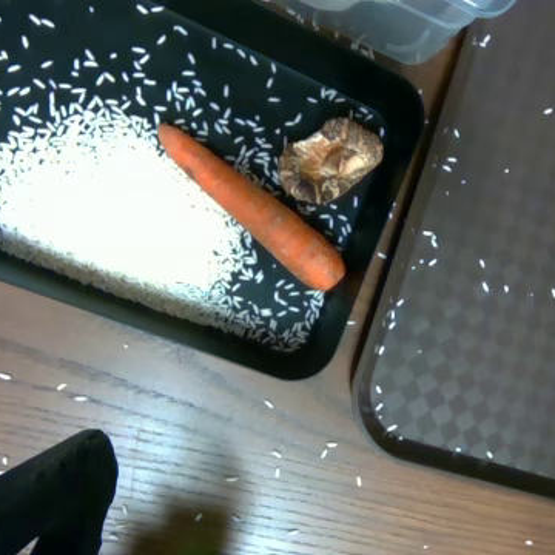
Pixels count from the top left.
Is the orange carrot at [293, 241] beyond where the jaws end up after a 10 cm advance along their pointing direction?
Yes
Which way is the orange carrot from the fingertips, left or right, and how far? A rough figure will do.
Something like 3 cm left.
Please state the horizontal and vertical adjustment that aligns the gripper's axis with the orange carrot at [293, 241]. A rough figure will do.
You'd move 3 cm left and 4 cm down.
